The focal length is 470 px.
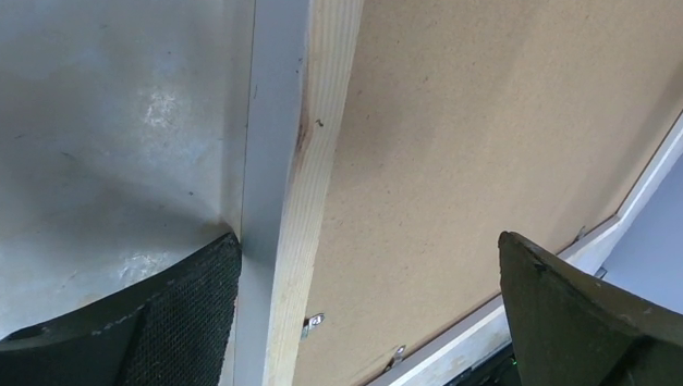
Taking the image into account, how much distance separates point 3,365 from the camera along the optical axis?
0.054m

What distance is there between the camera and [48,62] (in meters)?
0.089

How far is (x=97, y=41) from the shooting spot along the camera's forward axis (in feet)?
0.301

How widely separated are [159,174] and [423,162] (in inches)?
4.28

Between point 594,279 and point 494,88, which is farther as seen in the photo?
point 494,88

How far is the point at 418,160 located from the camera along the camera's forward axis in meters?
0.191

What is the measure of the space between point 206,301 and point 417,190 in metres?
0.114

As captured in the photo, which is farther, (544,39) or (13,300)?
(544,39)

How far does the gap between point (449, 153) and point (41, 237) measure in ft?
0.493

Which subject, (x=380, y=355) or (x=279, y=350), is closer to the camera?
(x=279, y=350)

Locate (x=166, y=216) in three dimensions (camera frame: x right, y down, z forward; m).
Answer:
(-0.047, 0.006, 0.129)

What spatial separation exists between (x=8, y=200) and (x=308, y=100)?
2.67 inches

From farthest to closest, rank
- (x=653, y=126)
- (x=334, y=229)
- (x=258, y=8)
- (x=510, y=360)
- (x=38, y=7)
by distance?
(x=510, y=360) > (x=653, y=126) > (x=334, y=229) > (x=258, y=8) > (x=38, y=7)

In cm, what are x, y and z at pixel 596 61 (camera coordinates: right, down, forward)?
(13.9, -7.2, 24.5)

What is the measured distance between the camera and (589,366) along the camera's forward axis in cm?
8.6

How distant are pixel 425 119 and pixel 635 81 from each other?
0.699 ft

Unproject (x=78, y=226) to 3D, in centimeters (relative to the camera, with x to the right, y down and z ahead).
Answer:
(-6.2, 0.8, 11.5)

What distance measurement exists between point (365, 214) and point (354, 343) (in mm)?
102

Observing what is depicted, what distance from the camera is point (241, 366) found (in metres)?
0.190

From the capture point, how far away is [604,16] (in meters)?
0.220

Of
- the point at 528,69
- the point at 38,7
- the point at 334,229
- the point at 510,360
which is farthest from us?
the point at 510,360

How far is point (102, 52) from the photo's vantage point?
0.093 metres

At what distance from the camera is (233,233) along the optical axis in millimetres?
146
